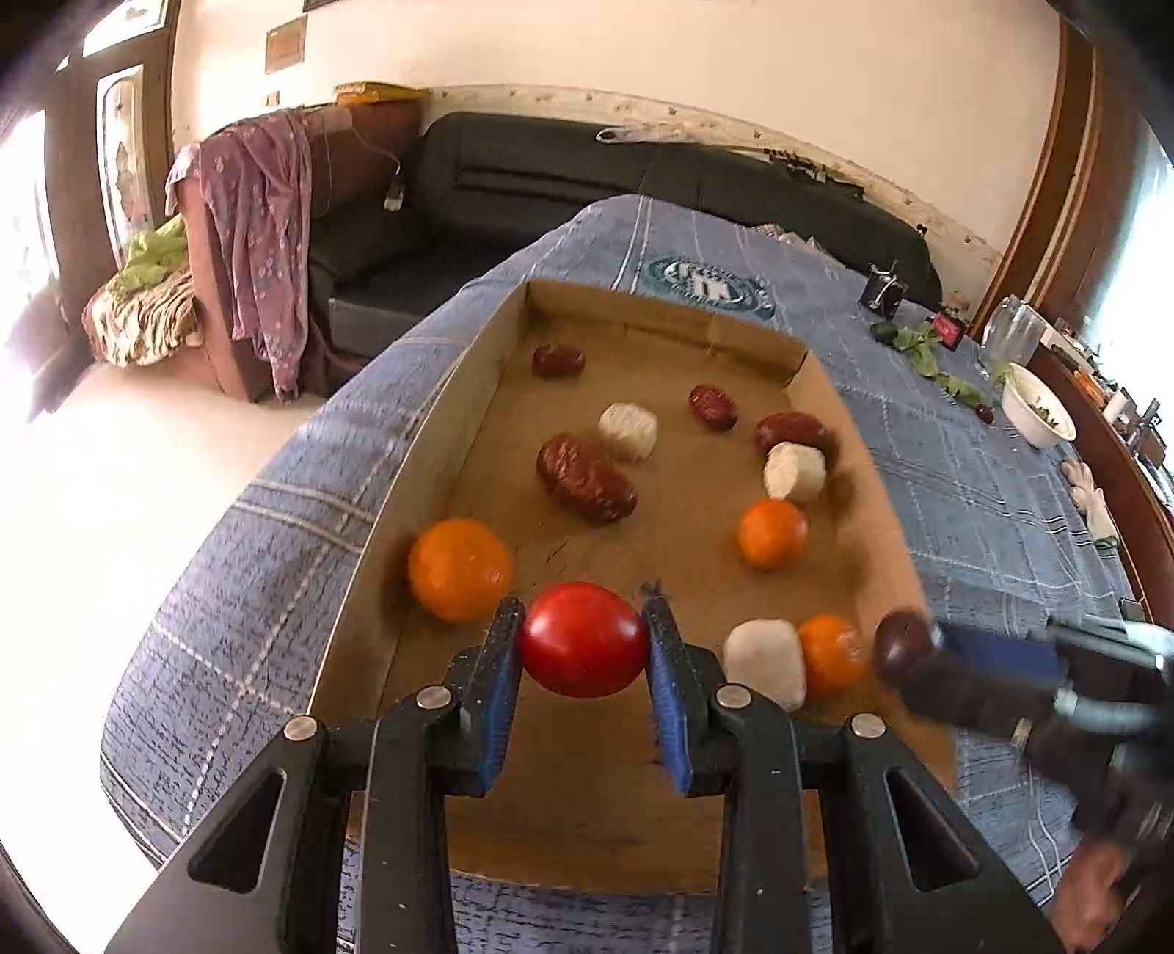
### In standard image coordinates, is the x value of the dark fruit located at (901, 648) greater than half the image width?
Yes

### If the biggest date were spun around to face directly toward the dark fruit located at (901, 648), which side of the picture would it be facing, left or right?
Right

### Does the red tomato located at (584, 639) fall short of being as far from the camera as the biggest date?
Yes

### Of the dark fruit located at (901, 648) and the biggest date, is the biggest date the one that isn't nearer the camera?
Yes

